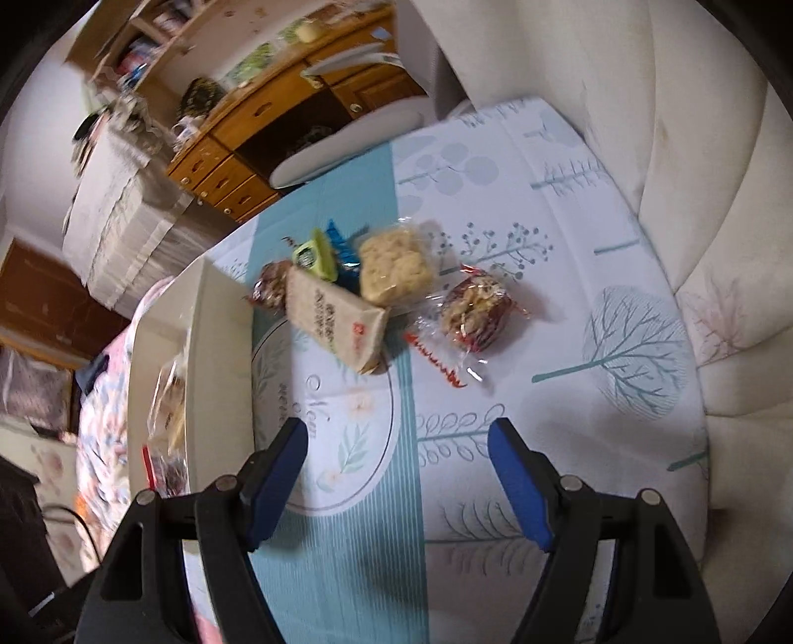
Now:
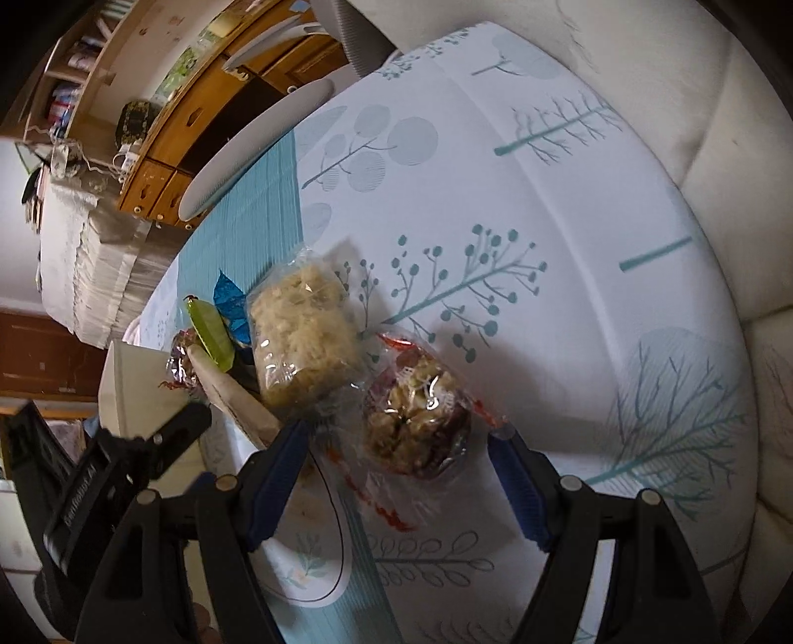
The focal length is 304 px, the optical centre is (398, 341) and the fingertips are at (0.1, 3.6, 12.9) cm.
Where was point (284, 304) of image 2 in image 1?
[392, 244]
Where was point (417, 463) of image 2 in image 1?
[477, 332]
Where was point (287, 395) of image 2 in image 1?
[386, 295]
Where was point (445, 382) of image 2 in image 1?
[499, 286]
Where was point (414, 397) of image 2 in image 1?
[481, 291]
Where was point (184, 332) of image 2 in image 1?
[274, 263]
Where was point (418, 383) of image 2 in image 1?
[485, 284]
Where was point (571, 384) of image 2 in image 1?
[565, 308]
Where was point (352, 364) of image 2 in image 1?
[435, 282]
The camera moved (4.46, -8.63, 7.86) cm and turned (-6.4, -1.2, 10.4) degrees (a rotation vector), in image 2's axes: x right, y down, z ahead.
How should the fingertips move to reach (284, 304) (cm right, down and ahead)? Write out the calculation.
In image 1: (392, 244)
Lens distortion: small
Corrected for the turn = (392, 244) rotated by (6.4, 1.2, -10.4) degrees = (377, 208)
Parallax in y = 208 - 304 = -96 px
Pixels from centre = 208 - 341 = -133 px
Depth = (focal length · move down - pixels from centre · move ahead) / parallax = (304 · (-8.63) - (-133) · 7.86) / (-96) = (-2623.52 - (-1045.38)) / (-96) = -1578.14 / (-96) = 16.4 cm
Right of the camera ≈ -6.5 cm
Down from the camera ≈ -2.1 cm
From the fingertips = (right, down, depth) - fingertips = (-6.5, -2.1, 16.4) - (0.1, 3.6, 12.9) = (-6.6, -5.7, 3.5) cm
Is that point where the fingertips would close? no
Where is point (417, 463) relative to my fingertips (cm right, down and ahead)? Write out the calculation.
In image 1: (477, 332)
Lens distortion: small
Corrected for the turn = (477, 332) rotated by (6.4, 1.2, -10.4) degrees = (479, 283)
Parallax in y = 283 - 463 = -180 px
Pixels from centre = 283 - 341 = -58 px
Depth = (focal length · move down - pixels from centre · move ahead) / parallax = (304 · (-8.63) - (-58) · 7.86) / (-180) = (-2623.52 - (-455.88)) / (-180) = -2167.64 / (-180) = 12.0 cm
Right of the camera ≈ 0.8 cm
Down from the camera ≈ 5.1 cm
From the fingertips = (right, down, depth) - fingertips = (0.8, 5.1, 12.0) - (0.1, 3.6, 12.9) = (0.7, 1.5, -0.9) cm
Is that point where the fingertips would close? maybe
